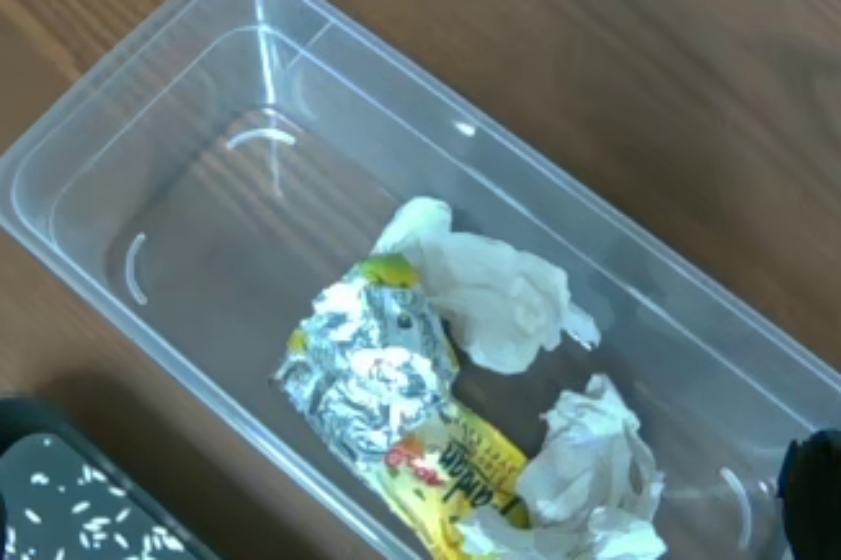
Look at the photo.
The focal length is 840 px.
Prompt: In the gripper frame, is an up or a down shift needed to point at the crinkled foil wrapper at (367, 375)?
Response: Down.

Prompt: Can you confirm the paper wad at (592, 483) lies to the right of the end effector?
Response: yes

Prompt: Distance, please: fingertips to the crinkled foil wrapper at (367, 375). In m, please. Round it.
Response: About 0.22m.

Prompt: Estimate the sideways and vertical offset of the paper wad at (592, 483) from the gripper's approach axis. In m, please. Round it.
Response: 0.08m right and 0.17m down.

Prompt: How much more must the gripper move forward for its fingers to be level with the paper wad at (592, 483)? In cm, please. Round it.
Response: 16cm forward.

